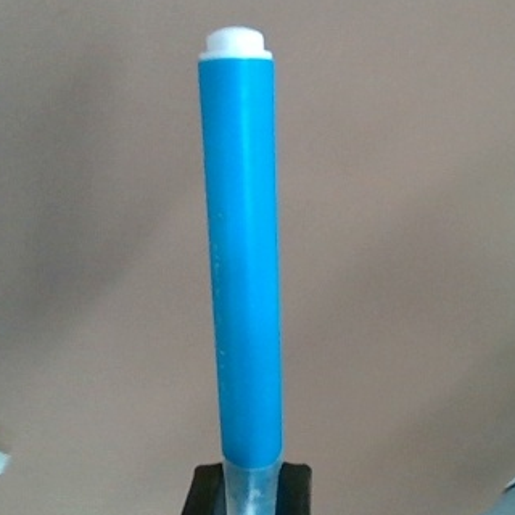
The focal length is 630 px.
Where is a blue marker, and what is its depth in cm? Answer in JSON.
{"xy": [235, 66], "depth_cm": 11.8}
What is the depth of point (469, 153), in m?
0.42
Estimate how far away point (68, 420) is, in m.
0.46
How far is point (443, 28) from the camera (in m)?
0.35
